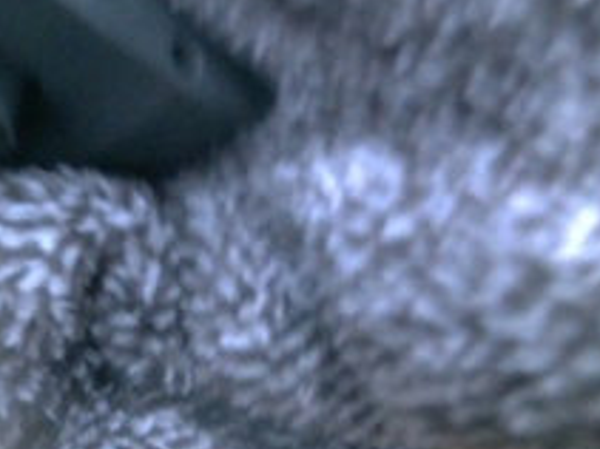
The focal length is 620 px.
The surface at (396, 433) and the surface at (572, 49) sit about 1 in from each other.
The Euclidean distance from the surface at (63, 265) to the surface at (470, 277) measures 1 in.
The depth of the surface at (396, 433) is 2 in.
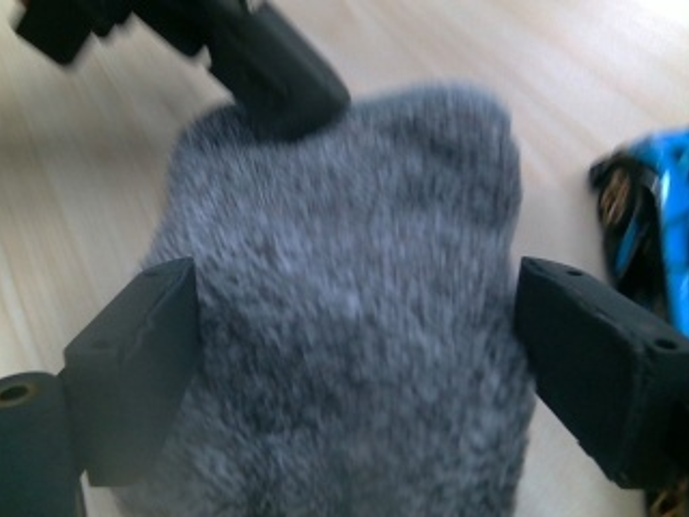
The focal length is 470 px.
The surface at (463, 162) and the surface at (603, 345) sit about 2 in from each other.
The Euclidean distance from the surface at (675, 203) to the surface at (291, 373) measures 5 in.
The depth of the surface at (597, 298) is 3 in.
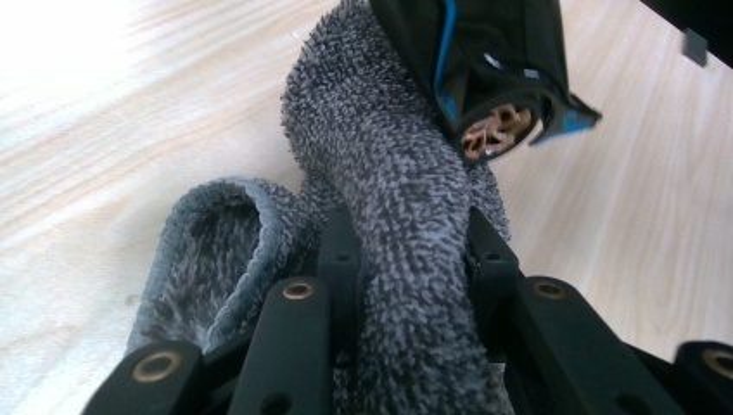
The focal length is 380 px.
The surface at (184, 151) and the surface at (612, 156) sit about 9 in from each other.
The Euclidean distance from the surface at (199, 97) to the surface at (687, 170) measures 11 in.
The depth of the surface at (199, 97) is 6 in.
